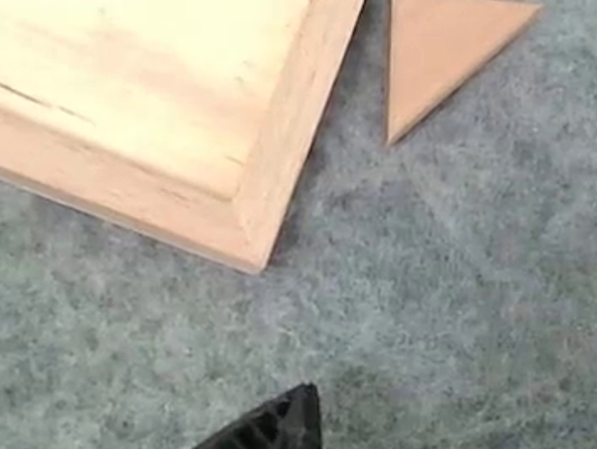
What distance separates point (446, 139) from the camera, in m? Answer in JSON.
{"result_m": 0.173}
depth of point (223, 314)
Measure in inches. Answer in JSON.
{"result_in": 6.1}
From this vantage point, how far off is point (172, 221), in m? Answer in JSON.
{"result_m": 0.149}
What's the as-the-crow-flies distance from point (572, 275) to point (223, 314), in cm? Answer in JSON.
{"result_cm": 8.1}
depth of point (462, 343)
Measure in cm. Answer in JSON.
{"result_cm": 16.3}
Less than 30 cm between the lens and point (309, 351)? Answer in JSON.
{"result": true}
